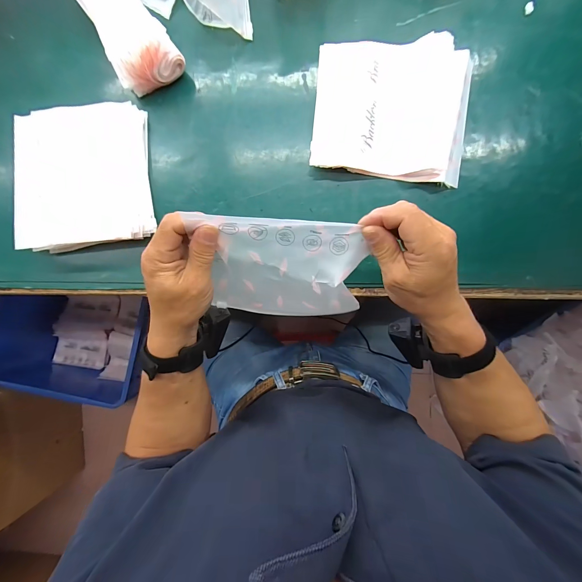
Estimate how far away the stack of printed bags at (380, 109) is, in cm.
38.5
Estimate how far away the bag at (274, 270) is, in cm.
29.3
